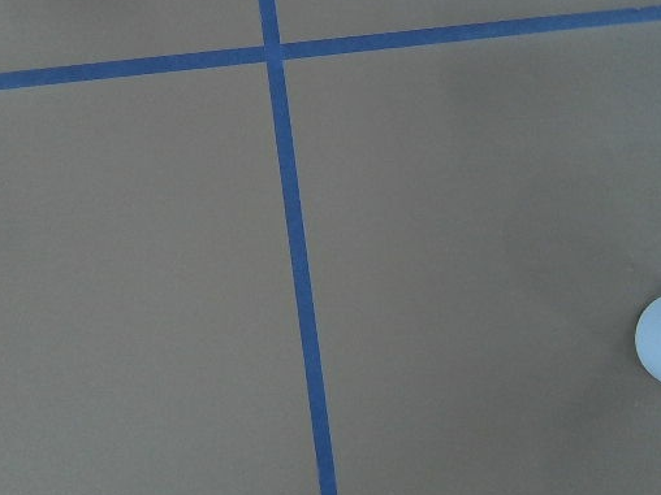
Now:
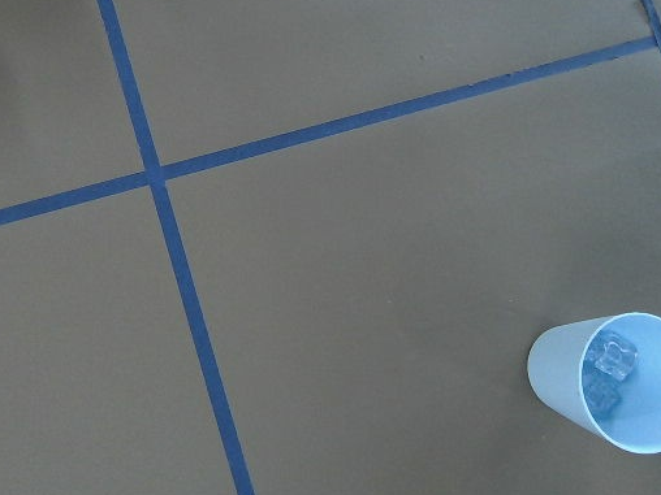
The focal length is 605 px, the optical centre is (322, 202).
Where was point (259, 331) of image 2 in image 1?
[356, 237]
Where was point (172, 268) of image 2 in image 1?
[277, 154]
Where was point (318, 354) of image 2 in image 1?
[413, 271]
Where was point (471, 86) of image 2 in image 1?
[637, 10]
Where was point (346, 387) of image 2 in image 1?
[437, 312]
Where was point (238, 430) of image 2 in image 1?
[319, 333]
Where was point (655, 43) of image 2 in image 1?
out of view
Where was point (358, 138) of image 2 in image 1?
[499, 48]
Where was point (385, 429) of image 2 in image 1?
[470, 362]
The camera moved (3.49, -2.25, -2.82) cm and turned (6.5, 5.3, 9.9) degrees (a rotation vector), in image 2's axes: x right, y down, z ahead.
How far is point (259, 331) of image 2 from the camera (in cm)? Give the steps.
In image 1: (356, 237)
Lens distortion: small
Corrected for the turn = (356, 237) rotated by (-6.5, -5.3, -9.9) degrees = (312, 305)
Disparity in x = 312 - 259 = 53 px
Pixels from centre = 312 - 322 = -10 px
Depth = (focal length * move right - pixels from centre * move ahead) / disparity = (605 * 3.49 - (-10) * (-2.82)) / 53 = (2111.45 - 28.2) / 53 = 2083.25 / 53 = 39.3 cm
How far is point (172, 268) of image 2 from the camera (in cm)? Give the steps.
In image 1: (277, 154)
Lens distortion: small
Corrected for the turn = (277, 154) rotated by (-6.5, -5.3, -9.9) degrees = (219, 236)
Disparity in x = 219 - 172 = 47 px
Pixels from centre = 219 - 322 = -103 px
Depth = (focal length * move right - pixels from centre * move ahead) / disparity = (605 * 3.49 - (-103) * (-2.82)) / 47 = (2111.45 - 290.46) / 47 = 1820.99 / 47 = 38.7 cm
